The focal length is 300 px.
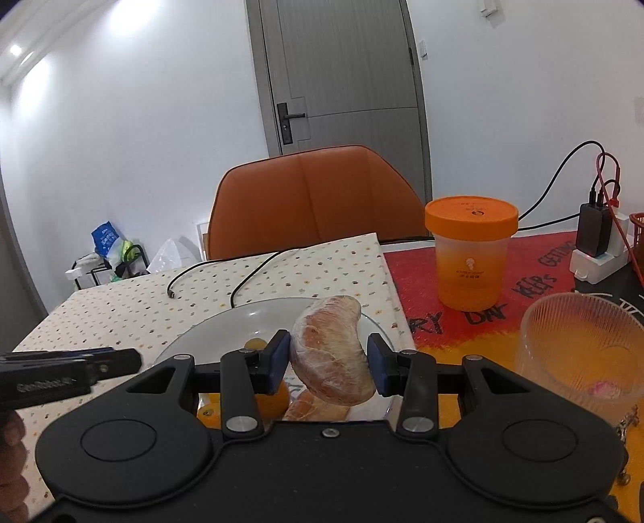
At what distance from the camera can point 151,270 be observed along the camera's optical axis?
1.586m

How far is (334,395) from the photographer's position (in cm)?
11.3

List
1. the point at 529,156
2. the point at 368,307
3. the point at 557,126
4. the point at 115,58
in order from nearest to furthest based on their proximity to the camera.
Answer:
the point at 368,307 → the point at 557,126 → the point at 529,156 → the point at 115,58

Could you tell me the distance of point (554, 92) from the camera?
0.505 meters

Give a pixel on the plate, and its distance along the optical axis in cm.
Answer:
(226, 326), 28.7 cm

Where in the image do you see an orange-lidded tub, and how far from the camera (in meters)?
[471, 257], 0.276 meters

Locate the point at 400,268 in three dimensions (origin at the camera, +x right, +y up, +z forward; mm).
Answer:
(99, -5, 420)

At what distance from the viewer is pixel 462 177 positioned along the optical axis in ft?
4.064

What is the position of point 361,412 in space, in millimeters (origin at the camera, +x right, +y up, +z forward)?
(19, -94, 175)

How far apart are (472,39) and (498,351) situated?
1109 mm

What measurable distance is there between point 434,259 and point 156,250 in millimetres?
1923

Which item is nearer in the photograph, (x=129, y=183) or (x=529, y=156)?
(x=529, y=156)

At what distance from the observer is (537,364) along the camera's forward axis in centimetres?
10.4

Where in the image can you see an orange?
(269,402)

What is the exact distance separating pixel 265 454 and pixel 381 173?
678mm

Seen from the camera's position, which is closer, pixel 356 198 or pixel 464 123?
pixel 356 198

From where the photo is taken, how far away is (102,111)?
1.370 metres

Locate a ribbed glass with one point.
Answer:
(580, 350)

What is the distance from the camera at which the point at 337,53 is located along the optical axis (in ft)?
4.431

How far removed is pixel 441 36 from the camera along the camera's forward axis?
0.988 metres

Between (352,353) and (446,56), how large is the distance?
1.420 m

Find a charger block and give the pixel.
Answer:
[595,241]
